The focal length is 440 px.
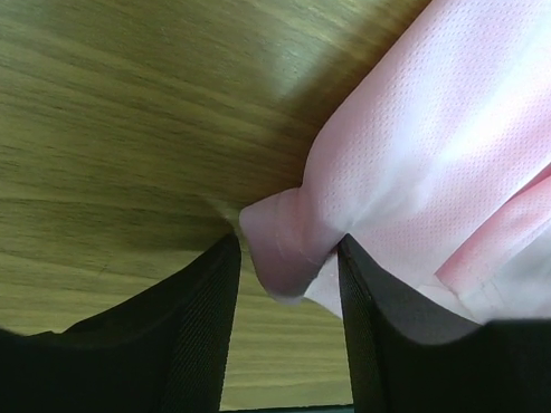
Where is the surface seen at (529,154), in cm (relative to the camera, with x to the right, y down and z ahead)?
(9.0, -1.8, 14.8)

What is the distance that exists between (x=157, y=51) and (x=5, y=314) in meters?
0.102

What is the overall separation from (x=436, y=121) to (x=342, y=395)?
20.1 cm

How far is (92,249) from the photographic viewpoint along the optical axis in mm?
138

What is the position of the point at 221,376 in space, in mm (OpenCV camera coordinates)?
(-14, 45, 118)

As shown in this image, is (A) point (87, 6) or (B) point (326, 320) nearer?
(A) point (87, 6)

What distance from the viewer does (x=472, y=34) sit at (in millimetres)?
114

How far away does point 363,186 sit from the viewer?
131 millimetres

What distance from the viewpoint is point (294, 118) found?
0.412 feet

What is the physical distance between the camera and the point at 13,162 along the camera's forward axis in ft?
0.369

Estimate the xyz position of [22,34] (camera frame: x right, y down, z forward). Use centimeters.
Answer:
(-5.3, -3.6, 9.3)

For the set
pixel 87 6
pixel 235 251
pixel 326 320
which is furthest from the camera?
pixel 326 320

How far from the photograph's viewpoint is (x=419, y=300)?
8.8 cm

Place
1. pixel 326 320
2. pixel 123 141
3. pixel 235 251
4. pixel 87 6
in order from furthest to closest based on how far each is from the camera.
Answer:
1. pixel 326 320
2. pixel 235 251
3. pixel 123 141
4. pixel 87 6

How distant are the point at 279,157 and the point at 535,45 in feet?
0.275

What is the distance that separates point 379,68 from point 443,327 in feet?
0.242

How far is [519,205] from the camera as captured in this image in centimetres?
16.2

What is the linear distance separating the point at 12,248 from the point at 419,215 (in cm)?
13.1

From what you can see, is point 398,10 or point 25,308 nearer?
point 398,10

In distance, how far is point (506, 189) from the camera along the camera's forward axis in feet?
0.509

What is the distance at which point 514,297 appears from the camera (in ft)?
0.767

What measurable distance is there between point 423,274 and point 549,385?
15.2cm

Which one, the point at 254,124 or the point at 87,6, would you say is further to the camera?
the point at 254,124
